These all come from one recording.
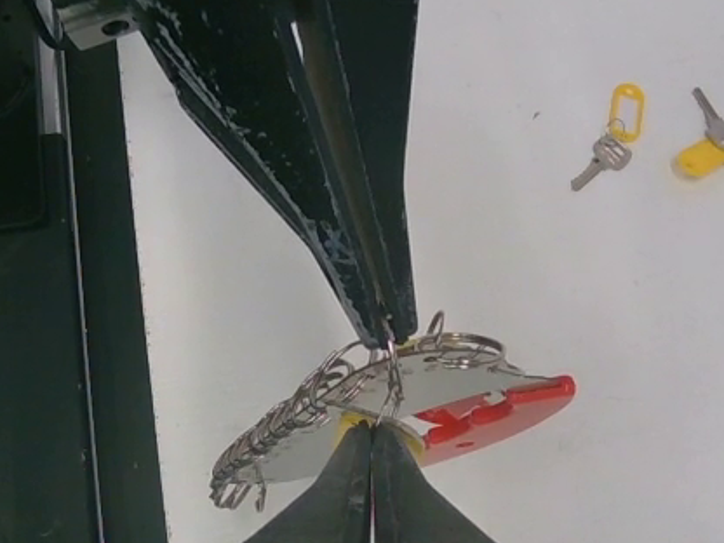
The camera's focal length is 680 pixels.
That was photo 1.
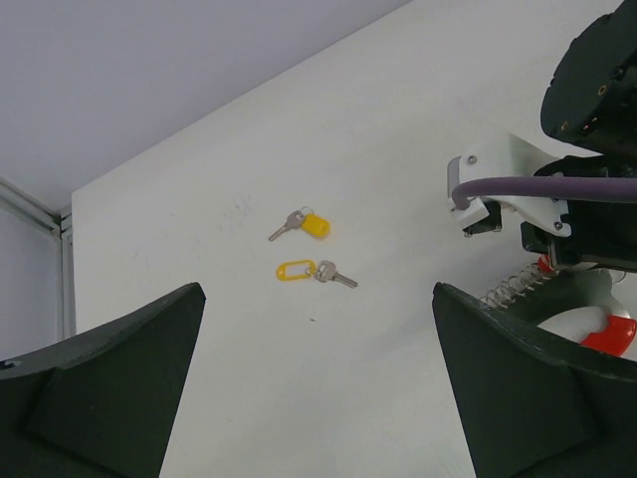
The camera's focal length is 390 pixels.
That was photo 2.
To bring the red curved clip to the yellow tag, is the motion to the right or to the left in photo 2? left
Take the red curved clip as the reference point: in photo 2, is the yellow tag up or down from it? up
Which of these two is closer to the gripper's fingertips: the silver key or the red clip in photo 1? the red clip
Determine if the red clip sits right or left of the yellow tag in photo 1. left
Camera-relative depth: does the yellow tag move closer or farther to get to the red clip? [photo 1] closer
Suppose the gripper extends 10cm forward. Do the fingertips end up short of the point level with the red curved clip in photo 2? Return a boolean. false
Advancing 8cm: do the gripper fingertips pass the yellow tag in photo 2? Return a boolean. false
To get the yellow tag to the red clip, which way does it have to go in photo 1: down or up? down
